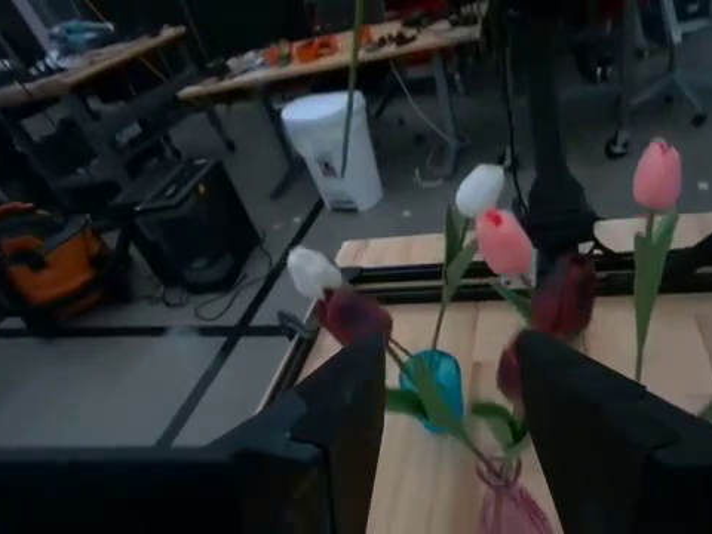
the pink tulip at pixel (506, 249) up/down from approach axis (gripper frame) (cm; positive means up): -3.5
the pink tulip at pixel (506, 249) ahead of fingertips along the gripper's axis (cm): 19.2
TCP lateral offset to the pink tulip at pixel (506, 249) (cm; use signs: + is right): +4.6
